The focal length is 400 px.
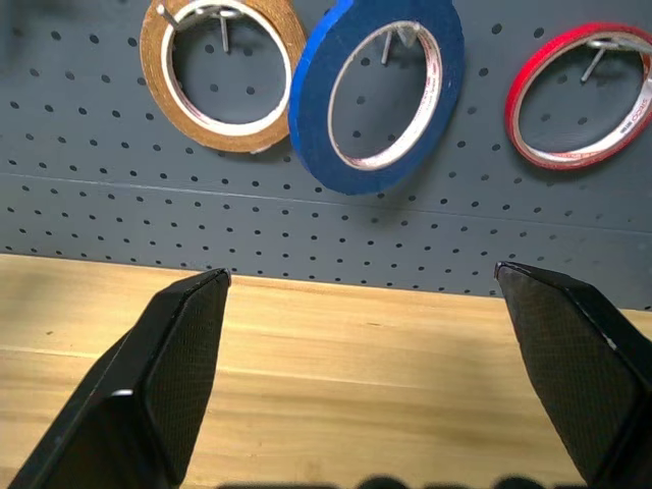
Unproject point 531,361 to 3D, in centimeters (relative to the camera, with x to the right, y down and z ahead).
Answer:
(4.7, 2.6, 8.8)

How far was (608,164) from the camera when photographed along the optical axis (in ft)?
0.851

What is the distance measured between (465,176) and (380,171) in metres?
0.078

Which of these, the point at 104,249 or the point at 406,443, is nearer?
the point at 406,443

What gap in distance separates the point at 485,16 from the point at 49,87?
0.867 feet

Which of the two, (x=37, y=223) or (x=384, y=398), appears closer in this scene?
(x=384, y=398)

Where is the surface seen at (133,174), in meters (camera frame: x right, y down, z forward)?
(-0.138, -0.052, 0.295)

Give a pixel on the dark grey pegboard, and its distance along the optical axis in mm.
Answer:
(428, 225), 306 mm

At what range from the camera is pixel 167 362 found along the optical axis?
67mm

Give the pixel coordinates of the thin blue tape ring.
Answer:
(376, 94)

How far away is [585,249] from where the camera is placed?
0.308m

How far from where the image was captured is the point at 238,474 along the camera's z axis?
0.244m

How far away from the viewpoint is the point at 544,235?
11.91 inches

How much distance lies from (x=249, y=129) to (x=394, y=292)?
0.609 ft

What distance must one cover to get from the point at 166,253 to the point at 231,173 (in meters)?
0.109

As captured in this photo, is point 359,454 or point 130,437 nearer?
point 130,437

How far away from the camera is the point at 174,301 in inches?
3.08

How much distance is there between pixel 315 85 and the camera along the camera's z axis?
0.174 meters

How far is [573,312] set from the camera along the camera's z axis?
0.242ft
